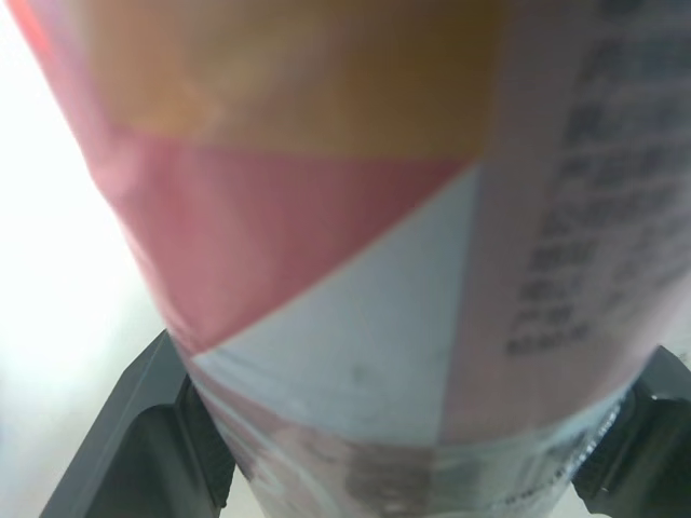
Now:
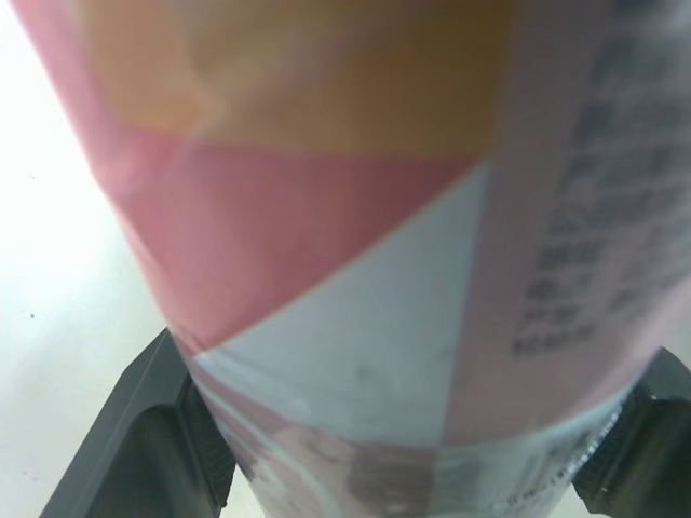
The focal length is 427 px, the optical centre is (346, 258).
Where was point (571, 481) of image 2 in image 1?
on the gripper
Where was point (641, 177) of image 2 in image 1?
moved
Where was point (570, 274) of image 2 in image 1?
moved
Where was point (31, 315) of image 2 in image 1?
hidden
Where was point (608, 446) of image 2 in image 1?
on the gripper
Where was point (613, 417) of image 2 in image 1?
moved
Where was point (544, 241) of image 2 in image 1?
moved
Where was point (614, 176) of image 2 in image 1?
moved
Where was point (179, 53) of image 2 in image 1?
moved
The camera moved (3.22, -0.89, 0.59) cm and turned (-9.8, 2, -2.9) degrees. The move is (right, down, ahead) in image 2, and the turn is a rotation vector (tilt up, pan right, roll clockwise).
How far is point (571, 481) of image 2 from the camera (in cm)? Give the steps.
Match in image 1: it moves with the camera, so can't triangulate
Depth by eye: about 6.8 cm
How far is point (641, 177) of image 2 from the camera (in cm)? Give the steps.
Match in image 1: it moved, so can't triangulate
Depth by eye: about 4.6 cm
